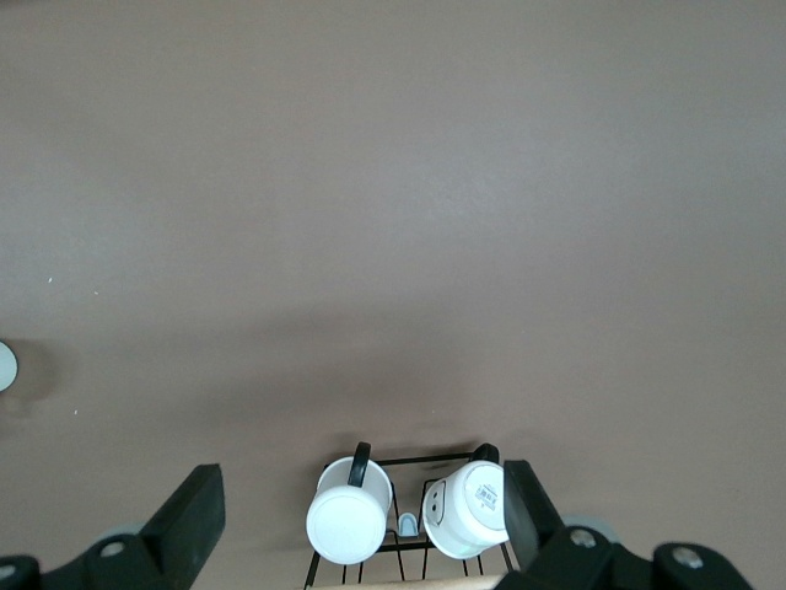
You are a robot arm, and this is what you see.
Q1. Fingertips to the cup seen at (348, 513), what's the distance, in inches? A rough figure will do. Say it as you would aloud.
A1. Fifteen inches

